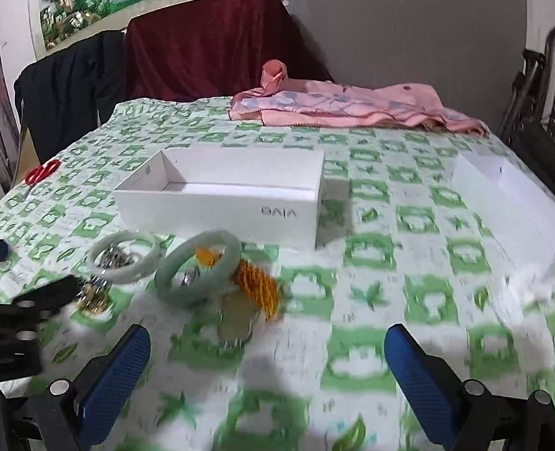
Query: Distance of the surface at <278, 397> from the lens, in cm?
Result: Approximately 13.1 centimetres.
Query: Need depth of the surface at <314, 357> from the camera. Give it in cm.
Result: 15.0 centimetres.
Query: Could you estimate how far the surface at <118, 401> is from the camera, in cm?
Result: 6.9 centimetres.
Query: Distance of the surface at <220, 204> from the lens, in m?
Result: Depth: 0.213 metres.
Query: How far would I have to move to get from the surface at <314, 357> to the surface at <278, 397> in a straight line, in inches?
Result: Around 1.2 inches, point to point.
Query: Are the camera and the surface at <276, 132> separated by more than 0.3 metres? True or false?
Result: true
